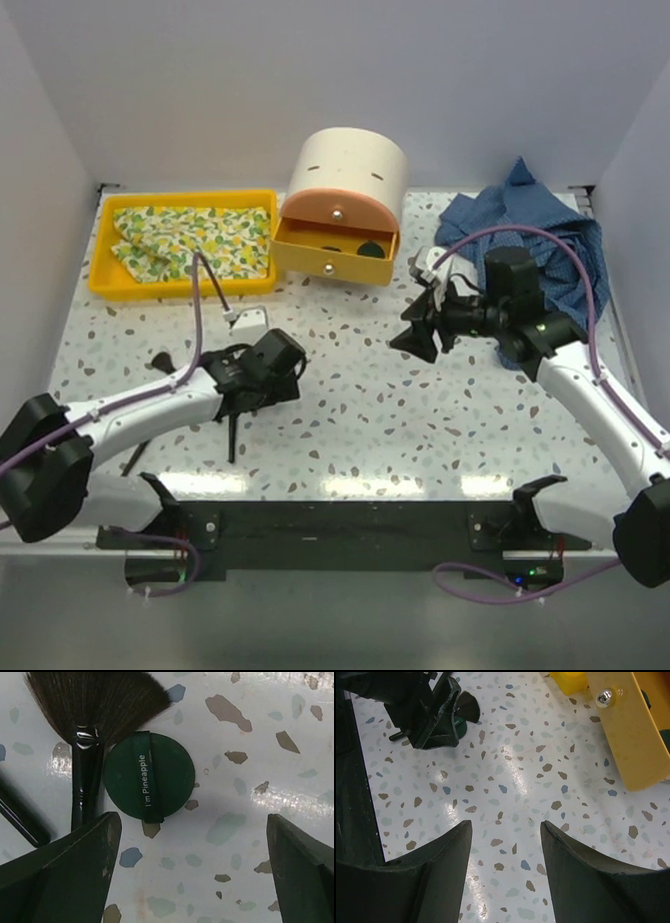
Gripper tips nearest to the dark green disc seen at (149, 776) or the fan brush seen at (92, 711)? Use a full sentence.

Between the fan brush seen at (92, 711) and the dark green disc seen at (149, 776), the end-of-arm tool is nearest to the dark green disc.

